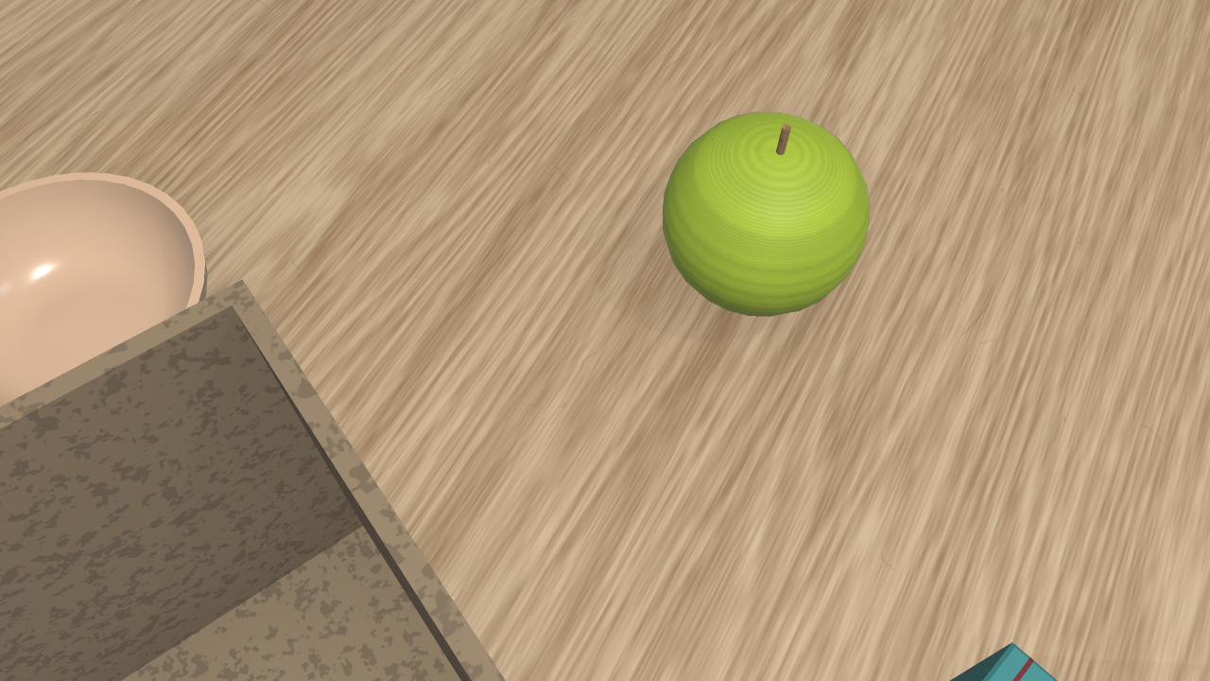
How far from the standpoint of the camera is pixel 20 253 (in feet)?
1.01

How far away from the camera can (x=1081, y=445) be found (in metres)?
0.29

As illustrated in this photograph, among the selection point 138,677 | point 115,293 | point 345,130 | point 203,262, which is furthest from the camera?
point 345,130

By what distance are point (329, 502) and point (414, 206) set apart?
0.12 m

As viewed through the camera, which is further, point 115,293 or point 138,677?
point 115,293

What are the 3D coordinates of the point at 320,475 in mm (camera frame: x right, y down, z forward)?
(-70, 33, 237)

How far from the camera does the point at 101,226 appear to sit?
0.31 metres

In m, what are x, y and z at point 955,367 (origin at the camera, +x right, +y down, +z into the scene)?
(0.112, 0.009, 0.306)

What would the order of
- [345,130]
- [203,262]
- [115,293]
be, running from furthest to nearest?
[345,130]
[115,293]
[203,262]

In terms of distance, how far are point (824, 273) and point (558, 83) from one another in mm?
143

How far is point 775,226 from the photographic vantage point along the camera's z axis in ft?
0.88

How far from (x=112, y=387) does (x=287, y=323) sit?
5.64 inches

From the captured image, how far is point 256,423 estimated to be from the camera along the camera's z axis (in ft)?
0.67

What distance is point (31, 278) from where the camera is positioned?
310mm

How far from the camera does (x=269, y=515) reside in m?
0.24

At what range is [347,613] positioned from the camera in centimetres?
26.1

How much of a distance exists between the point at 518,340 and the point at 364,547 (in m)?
0.08

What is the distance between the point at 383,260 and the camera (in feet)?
1.06

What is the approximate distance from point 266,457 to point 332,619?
0.07 metres

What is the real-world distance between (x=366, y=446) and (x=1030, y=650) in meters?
0.20

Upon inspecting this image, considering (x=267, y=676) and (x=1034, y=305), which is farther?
(x=1034, y=305)

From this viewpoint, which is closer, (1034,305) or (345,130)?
(1034,305)

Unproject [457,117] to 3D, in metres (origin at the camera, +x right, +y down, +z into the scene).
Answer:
(-0.055, -0.083, 0.357)
